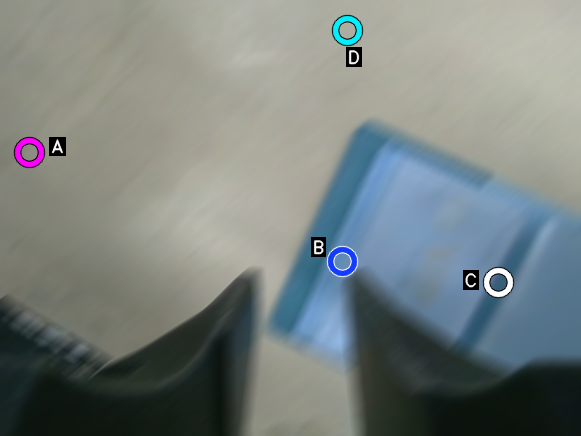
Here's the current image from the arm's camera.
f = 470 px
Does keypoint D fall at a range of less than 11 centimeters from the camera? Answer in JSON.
{"result": false}
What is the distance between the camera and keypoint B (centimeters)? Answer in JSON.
{"result_cm": 20.8}
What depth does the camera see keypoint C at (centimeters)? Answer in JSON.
{"result_cm": 19.7}
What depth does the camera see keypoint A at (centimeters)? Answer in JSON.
{"result_cm": 22.4}
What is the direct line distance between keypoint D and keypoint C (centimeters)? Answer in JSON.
{"result_cm": 12.4}
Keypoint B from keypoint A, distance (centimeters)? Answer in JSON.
{"result_cm": 15.5}
